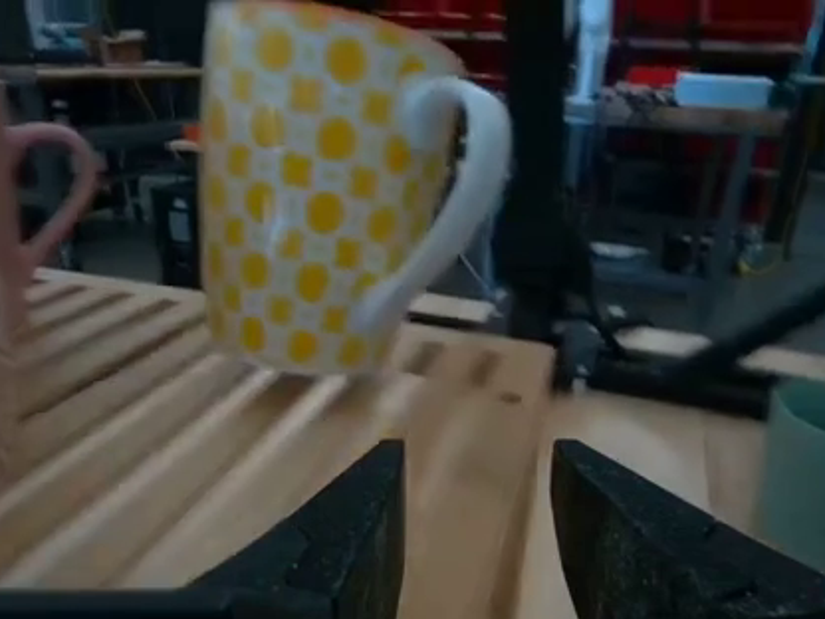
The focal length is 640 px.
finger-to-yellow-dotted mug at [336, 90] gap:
11.8cm
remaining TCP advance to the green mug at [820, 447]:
23.2cm
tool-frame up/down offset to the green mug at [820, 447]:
down 11.6cm
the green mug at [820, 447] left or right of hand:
right
